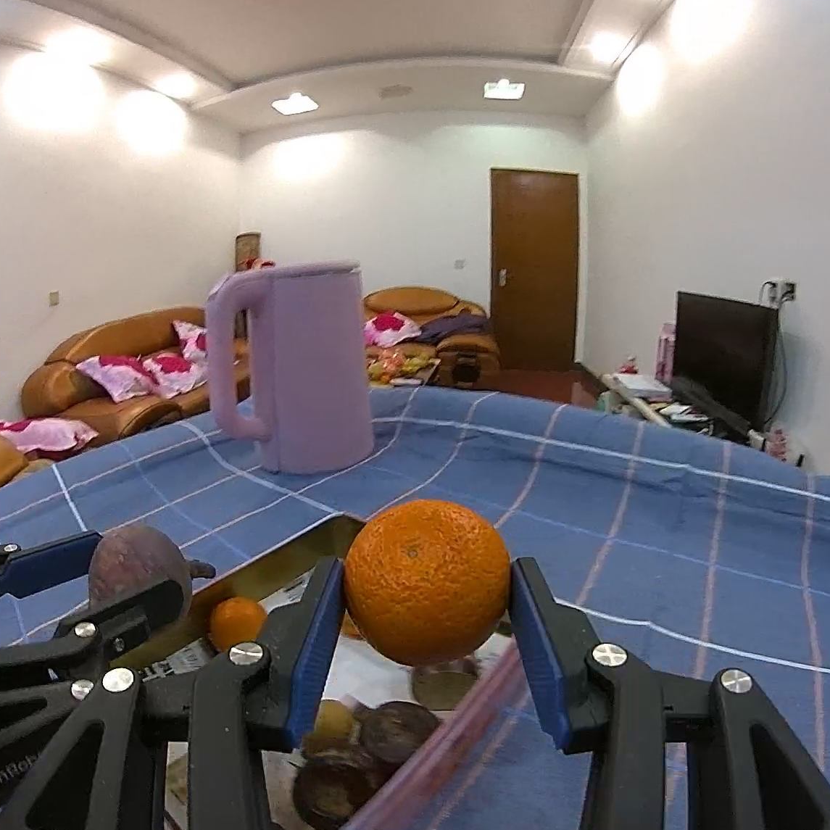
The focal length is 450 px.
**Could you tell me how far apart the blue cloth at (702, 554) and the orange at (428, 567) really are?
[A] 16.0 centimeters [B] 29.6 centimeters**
B

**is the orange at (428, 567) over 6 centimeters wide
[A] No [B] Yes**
A

